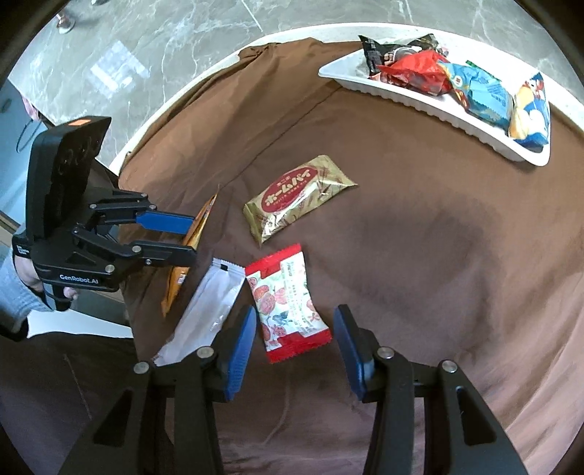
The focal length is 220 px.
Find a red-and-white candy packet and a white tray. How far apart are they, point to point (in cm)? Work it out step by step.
Red-and-white candy packet: at (292, 327), depth ≈ 13.6 cm
White tray: at (349, 71), depth ≈ 22.0 cm
Offset across the image ≈ 29.9 cm
Depth offset = 22.0 − 13.6 = 8.4 cm
Distance = √(offset across the image² + depth offset²) = √(29.9² + 8.4²) = 31.1 cm
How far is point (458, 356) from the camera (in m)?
0.097
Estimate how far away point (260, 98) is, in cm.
29.3
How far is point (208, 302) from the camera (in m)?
0.162
